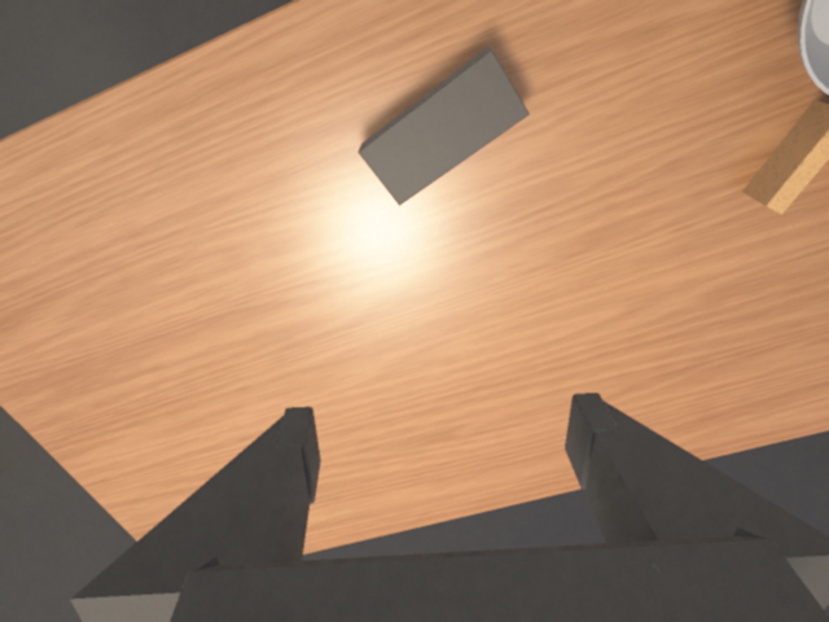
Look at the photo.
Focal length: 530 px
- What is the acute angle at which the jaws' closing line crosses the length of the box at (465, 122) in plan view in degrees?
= 35
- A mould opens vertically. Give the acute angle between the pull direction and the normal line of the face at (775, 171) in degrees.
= 90
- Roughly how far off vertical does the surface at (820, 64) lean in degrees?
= 36
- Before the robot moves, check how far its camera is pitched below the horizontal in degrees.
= 60
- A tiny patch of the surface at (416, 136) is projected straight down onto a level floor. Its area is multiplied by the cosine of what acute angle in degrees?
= 0
